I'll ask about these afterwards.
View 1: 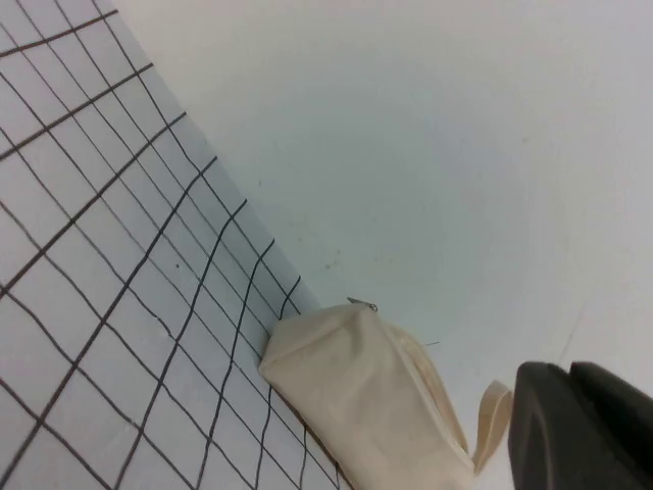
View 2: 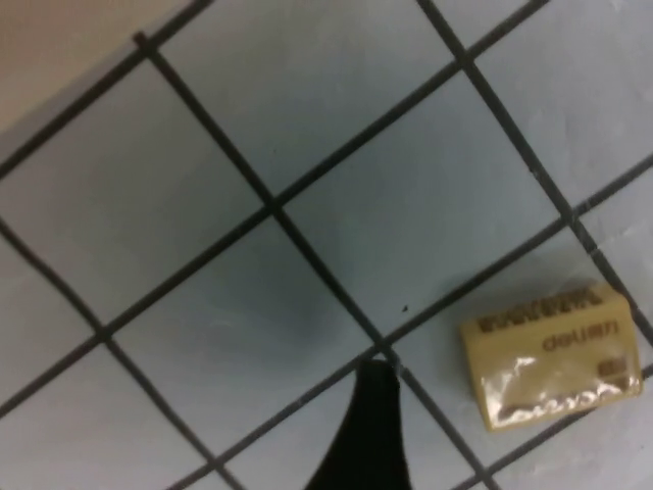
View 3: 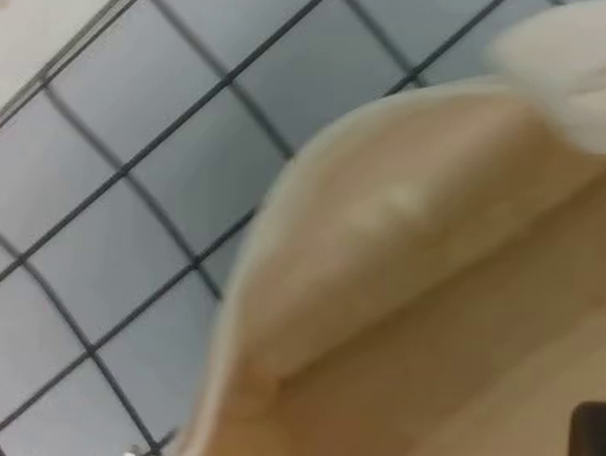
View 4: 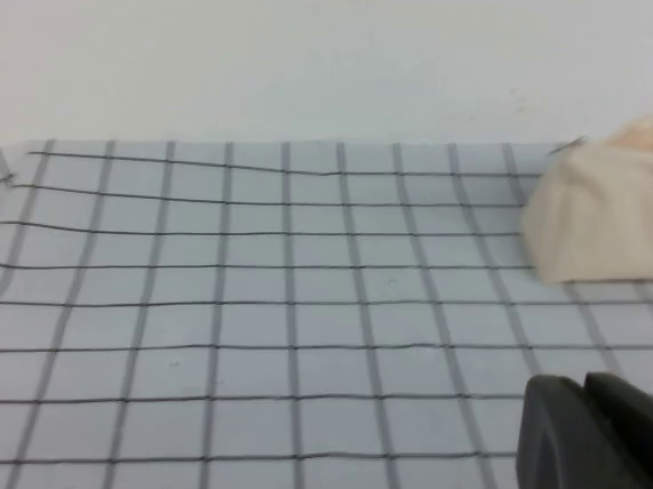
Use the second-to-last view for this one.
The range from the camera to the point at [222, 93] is 0.324m.
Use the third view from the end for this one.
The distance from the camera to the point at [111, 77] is 0.157m.
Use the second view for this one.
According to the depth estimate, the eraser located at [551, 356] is 0.160m from the camera.
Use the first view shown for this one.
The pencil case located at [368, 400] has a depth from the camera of 0.447m.
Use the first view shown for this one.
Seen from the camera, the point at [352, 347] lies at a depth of 0.451m.
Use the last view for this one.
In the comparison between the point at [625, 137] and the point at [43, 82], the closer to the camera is the point at [625, 137].
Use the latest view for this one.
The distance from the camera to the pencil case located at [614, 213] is 0.432m.
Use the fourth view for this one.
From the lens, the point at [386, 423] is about 0.375m away.
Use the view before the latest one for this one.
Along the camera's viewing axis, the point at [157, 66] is 0.330m out.
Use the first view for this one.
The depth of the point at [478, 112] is 0.516m.
